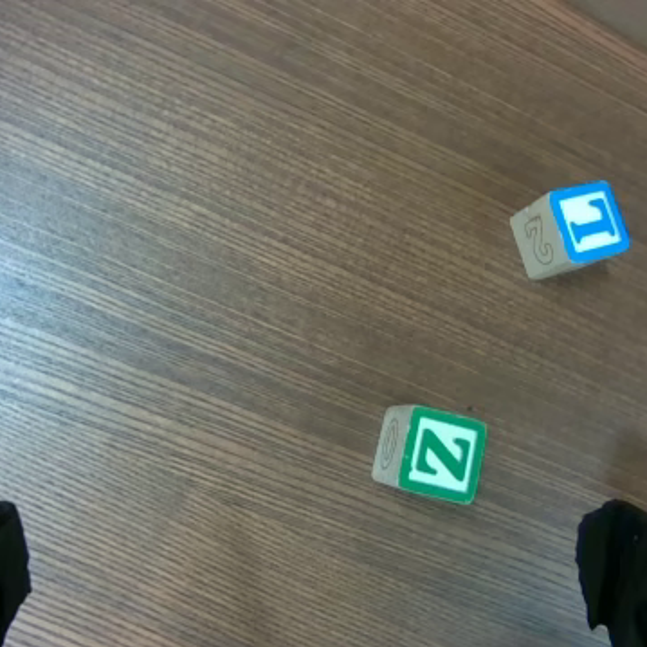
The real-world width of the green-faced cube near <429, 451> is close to 39 millimeters.
